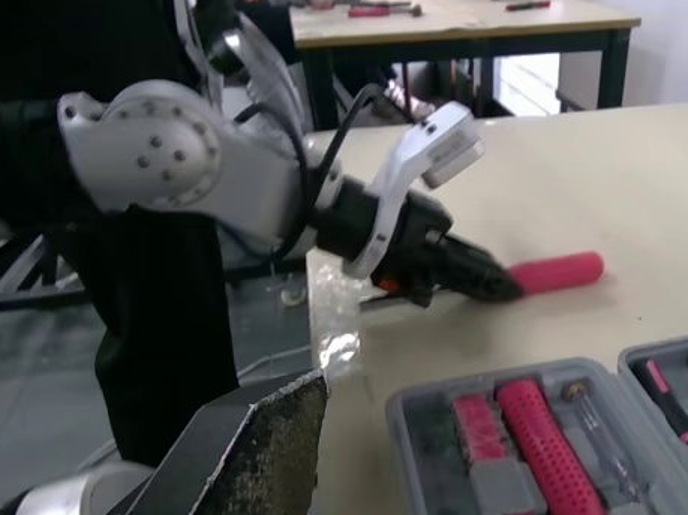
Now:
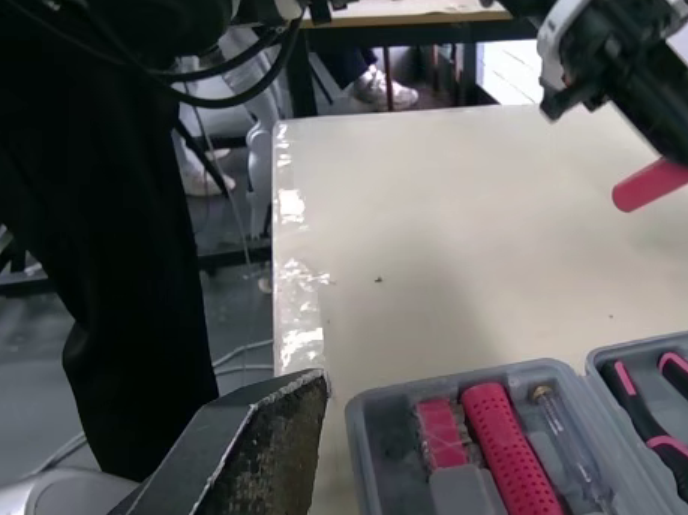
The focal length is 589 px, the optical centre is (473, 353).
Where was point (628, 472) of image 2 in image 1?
[664, 465]
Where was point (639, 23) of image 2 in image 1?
moved
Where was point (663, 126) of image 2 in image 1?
moved
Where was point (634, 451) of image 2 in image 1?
[669, 445]
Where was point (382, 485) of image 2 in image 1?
[424, 478]
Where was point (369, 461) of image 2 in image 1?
[410, 455]
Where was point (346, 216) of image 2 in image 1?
hidden
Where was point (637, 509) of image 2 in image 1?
[674, 501]
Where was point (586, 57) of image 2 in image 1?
moved
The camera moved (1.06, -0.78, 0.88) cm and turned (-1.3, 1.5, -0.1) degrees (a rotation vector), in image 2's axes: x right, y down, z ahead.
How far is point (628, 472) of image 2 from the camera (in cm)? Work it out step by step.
Same point in image 1: (664, 465)
Lens distortion: small
With the camera's turn undone = (664, 465) rotated by (1.3, -1.5, 0.1) degrees = (646, 451)
Shift in y = 451 − 472 = -21 px
Pixels from centre = 451 − 353 = 98 px
Depth = (focal length × move down − pixels from centre × move ahead) ÷ shift = (589 × (-0.78) − 98 × 0.88) ÷ (-21) = (-459.42 − 86.24) ÷ (-21) = -545.66 ÷ (-21) = 26.0 cm
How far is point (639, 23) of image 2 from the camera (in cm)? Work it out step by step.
Same point in image 1: it moved, so can't triangulate
Estimated depth ≈ 28.0 cm
